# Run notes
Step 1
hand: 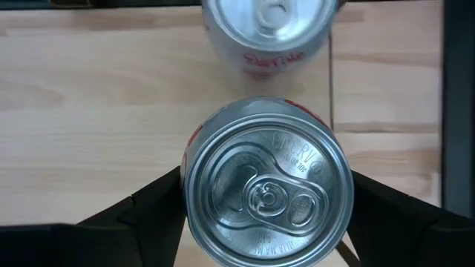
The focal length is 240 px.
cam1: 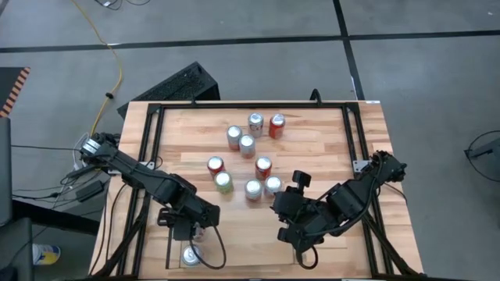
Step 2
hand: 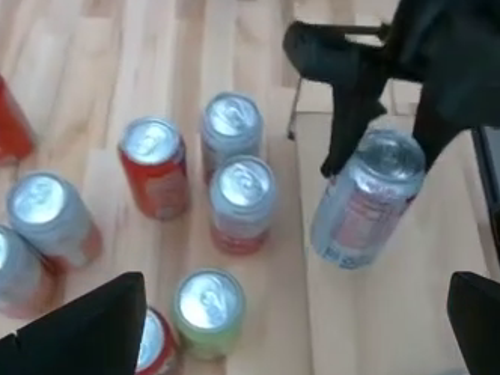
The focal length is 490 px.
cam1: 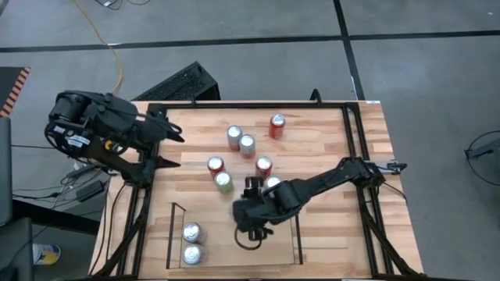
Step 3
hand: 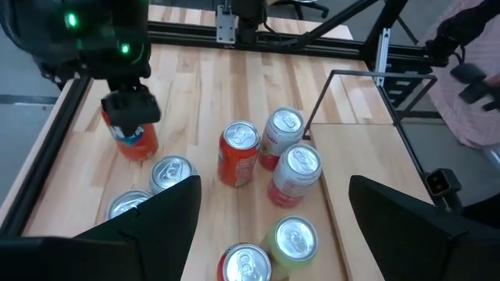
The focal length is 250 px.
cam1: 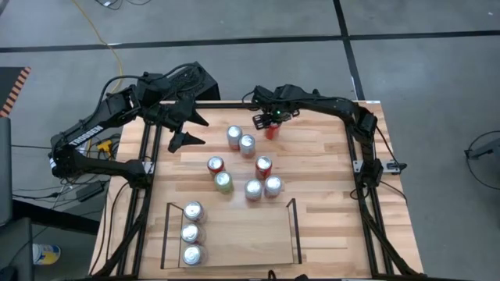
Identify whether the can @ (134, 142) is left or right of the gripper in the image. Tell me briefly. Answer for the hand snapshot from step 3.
Left!
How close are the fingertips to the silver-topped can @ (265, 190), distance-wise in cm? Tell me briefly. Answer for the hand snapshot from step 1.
About 2.9 centimetres.
